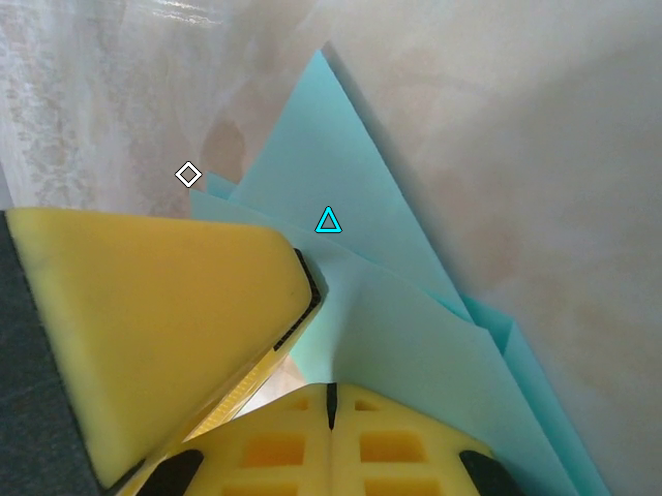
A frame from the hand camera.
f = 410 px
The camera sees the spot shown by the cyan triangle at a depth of 3 in.
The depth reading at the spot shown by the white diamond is 5 in.
